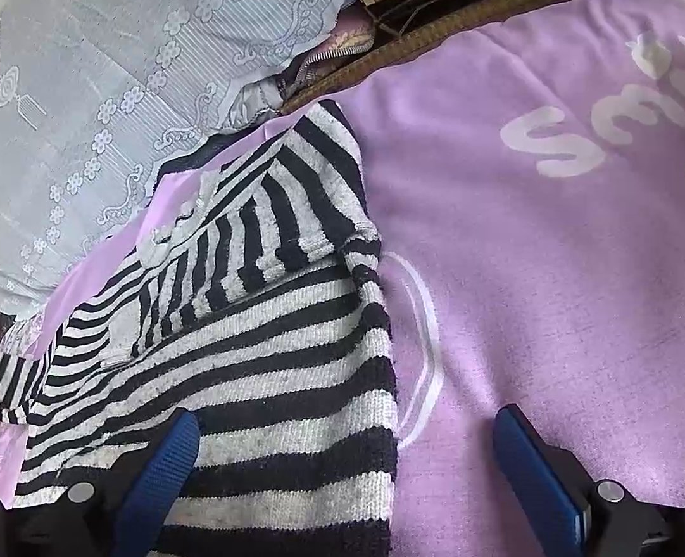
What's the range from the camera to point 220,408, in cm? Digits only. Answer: 16.2
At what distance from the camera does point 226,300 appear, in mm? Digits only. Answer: 234
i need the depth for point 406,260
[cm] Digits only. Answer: 17.5
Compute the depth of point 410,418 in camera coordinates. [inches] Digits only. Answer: 4.9
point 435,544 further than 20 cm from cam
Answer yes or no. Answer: No.
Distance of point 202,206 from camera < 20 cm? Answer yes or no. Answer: No.
